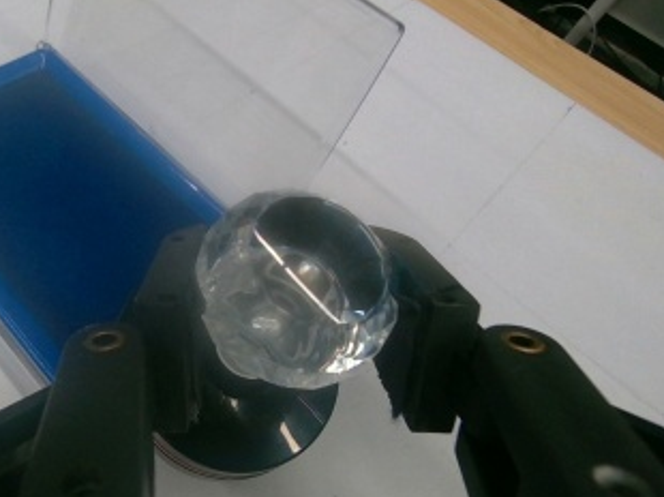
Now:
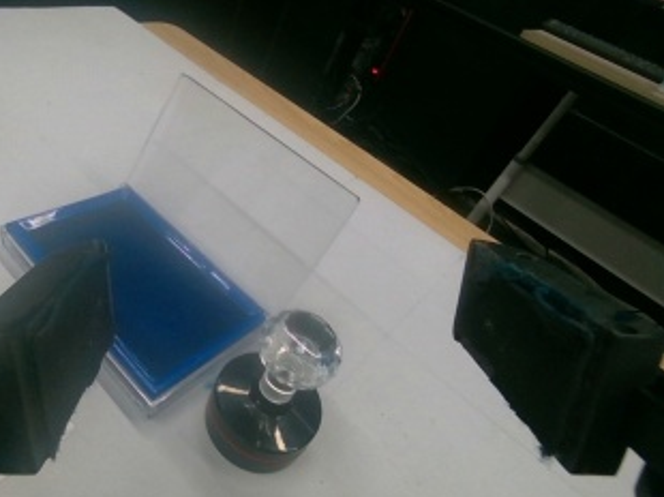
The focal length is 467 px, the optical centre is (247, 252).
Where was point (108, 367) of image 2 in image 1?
[10, 340]
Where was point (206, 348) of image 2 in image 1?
hidden
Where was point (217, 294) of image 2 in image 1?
[179, 210]
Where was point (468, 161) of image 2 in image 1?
out of view
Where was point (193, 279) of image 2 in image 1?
[143, 188]
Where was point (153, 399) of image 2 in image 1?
hidden
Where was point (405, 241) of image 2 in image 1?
[483, 91]
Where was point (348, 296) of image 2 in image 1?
[390, 188]
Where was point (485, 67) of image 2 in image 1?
out of view
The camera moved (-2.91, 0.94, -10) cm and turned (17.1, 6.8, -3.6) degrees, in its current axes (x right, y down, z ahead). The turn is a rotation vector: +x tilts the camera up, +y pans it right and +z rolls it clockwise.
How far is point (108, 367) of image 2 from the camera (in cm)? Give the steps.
Same point in image 1: (10, 340)
Lens distortion: small
Corrected for the turn = (10, 340) rotated by (-17.1, -6.8, 3.6) degrees = (-108, 491)
Parallax in x = -108 - 108 = -216 px
Pixels from centre = -108 - 247 = -355 px
Depth = (focal length · move right - pixels from centre · move ahead) / parallax = (467 · (-2.91) - (-355) · (-10)) / (-216) = (-1358.97 - 3550) / (-216) = -4908.97 / (-216) = 22.7 cm
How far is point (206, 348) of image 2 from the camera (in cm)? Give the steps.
Same point in image 1: hidden, so can't triangulate
Depth ≈ 23.8 cm
